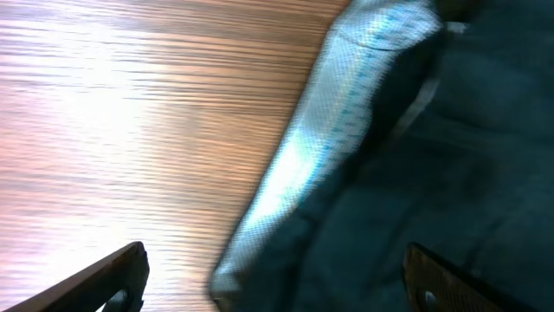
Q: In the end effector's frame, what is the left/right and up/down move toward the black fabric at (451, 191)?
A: right by 104 mm; down by 20 mm
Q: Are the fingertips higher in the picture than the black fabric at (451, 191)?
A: no
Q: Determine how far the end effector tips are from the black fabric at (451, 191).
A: 127 mm
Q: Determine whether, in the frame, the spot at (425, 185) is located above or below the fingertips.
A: above
